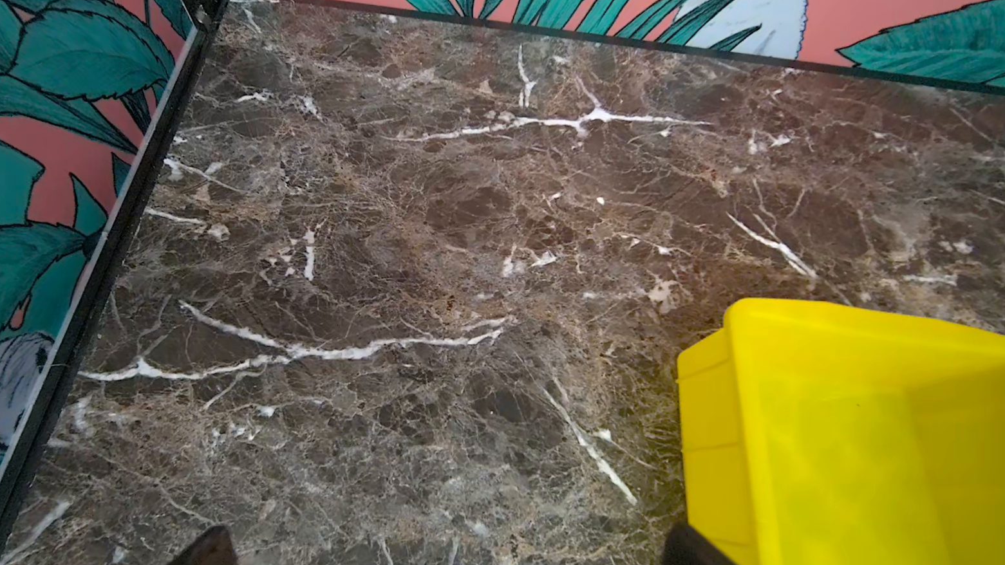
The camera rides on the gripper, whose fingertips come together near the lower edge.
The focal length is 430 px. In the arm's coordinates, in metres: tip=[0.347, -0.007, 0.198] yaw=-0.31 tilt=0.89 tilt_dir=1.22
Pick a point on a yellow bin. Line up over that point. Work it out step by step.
Yellow bin: at (881, 438)
Going straight down, the gripper lands at: (426, 527)
Offset right in the image: about 0.304 m
Offset up in the image: about 0.047 m
Image right, in the arm's axes = (cos(yaw), sin(yaw)) = (cos(-0.31), sin(-0.31)) = (0.952, -0.305)
Image up, in the arm's axes = (-sin(yaw), cos(yaw)) = (0.305, 0.952)
Move = offset right * image right + offset up * image up = 0.304 * (0.952, -0.305) + 0.047 * (0.305, 0.952) = (0.304, -0.048) m
Target = tip + move = (0.347, -0.007) + (0.304, -0.048) = (0.651, -0.055) m
Length of the move = sqrt(0.304^2 + (-0.048)^2) = 0.308 m
Lined up before moving (within 0.02 m)? 0.308 >= 0.02, so no
